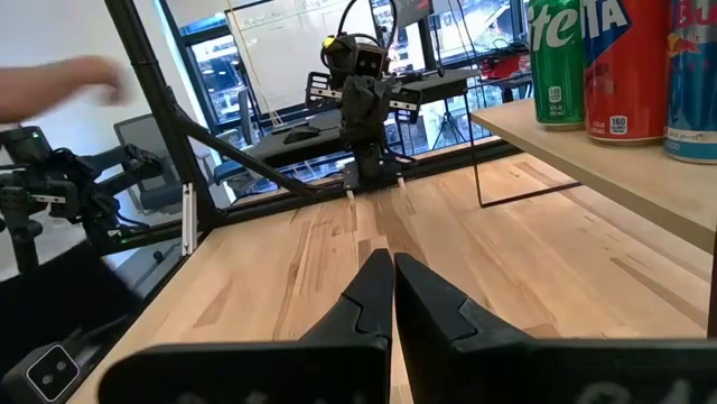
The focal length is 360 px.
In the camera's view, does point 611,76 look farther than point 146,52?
No

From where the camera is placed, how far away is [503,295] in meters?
0.365

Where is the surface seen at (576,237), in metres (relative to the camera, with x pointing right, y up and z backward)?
(0.249, -0.042, -0.426)

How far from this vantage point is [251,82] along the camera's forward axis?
3.271 meters

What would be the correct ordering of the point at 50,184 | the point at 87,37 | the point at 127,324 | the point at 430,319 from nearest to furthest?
the point at 430,319, the point at 127,324, the point at 50,184, the point at 87,37

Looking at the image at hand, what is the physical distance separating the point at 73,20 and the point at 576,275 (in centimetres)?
370.8

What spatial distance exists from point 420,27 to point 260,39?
2.396 meters

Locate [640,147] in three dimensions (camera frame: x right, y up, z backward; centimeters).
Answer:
(18.7, 3.7, -24.5)

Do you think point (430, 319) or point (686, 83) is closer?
point (430, 319)

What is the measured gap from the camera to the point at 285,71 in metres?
3.208

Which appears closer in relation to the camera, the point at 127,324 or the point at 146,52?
the point at 127,324

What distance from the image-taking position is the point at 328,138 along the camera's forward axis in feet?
3.682

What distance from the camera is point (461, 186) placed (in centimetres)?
66.0

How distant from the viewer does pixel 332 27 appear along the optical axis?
3.106m

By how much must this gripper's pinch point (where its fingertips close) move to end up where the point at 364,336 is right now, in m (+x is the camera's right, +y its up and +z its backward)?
(-0.011, -0.003, 0.050)

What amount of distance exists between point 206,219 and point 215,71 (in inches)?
125.70

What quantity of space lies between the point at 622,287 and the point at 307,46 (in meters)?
3.255

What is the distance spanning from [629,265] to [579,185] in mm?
217

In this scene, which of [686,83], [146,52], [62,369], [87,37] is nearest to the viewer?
[686,83]

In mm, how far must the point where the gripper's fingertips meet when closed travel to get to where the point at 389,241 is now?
426

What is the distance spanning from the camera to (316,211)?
0.725 m

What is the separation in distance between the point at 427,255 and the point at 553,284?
155 millimetres

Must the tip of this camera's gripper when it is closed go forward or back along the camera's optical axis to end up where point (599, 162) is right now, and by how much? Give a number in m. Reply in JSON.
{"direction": "forward", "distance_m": 0.133}

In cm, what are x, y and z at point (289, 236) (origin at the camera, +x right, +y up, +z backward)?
(-13.4, -6.0, -64.1)

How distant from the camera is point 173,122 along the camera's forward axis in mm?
694

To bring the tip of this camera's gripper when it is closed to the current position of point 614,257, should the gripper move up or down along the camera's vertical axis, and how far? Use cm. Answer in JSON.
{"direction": "down", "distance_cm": 3.9}

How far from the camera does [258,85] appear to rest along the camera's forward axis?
10.726 feet
